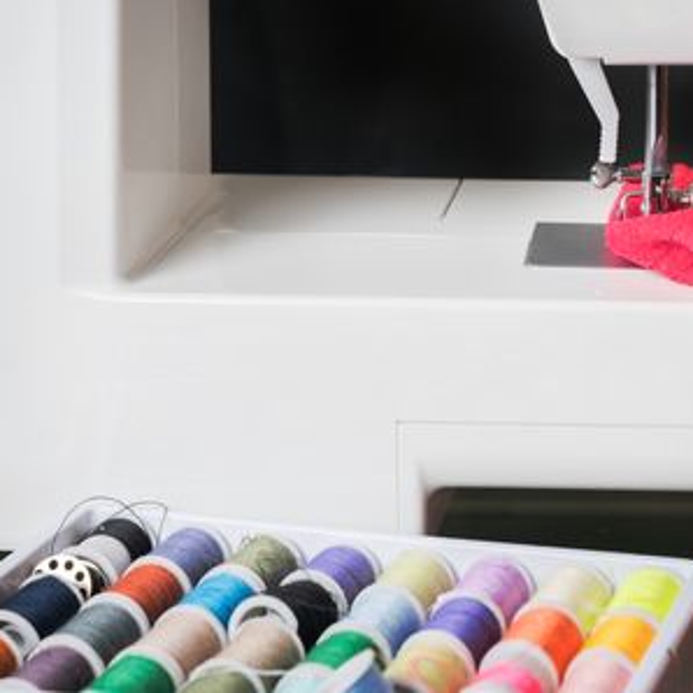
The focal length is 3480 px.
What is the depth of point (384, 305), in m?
1.022
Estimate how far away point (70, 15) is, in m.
1.048
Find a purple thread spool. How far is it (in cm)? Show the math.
Pixel: (191, 552)
Opposite edges: (143, 559), (224, 554)
Size in pixels = √((224 - 143)² + (559 - 554)²) = 81 px
Actual size ≈ 2.3 cm
Depth = focal length · actual size / size in pixels = 3480 · 2.3 / 81 = 98.8 cm
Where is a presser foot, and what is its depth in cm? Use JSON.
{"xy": [661, 196], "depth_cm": 109.1}
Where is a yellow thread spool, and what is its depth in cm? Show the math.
Pixel: (647, 594)
Opposite edges: (610, 603), (680, 589)
Size in pixels = √((680 - 610)² + (603 - 589)²) = 71 px
Actual size ≈ 1.9 cm
Depth = focal length · actual size / size in pixels = 3480 · 1.9 / 71 = 93.1 cm
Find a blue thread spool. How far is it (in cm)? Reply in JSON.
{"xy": [33, 610], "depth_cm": 94.8}
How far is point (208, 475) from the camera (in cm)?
103.9
